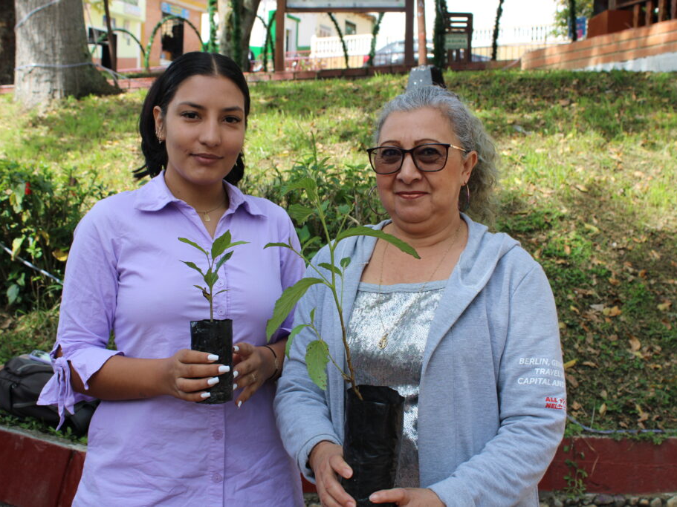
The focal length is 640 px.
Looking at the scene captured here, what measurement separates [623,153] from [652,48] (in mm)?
3353

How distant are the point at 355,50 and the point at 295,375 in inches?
1194

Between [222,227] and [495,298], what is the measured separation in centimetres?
81

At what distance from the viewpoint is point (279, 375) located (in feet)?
6.21

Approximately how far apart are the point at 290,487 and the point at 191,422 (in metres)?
0.38

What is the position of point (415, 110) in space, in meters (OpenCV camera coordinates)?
(0.22, -0.41, 1.82)

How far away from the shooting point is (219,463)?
5.77 ft

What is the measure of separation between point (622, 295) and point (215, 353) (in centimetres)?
375

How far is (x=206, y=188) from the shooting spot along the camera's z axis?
1905 mm

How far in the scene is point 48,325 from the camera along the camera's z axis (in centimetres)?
454

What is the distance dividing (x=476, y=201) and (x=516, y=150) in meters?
4.52

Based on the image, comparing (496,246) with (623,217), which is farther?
(623,217)

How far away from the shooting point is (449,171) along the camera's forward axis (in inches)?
70.4

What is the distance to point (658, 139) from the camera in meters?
6.27

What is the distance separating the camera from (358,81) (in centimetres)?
941

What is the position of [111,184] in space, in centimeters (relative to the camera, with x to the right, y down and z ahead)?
(-212, -65, 595)

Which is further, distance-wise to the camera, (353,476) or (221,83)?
(221,83)

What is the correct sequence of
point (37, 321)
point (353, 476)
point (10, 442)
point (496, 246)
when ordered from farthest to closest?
point (37, 321)
point (10, 442)
point (496, 246)
point (353, 476)

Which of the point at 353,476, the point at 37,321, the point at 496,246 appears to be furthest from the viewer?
the point at 37,321

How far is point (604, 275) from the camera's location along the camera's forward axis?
4673mm

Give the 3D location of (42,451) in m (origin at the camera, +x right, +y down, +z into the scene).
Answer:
(-1.52, 1.02, 3.27)

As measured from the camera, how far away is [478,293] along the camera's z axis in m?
1.63
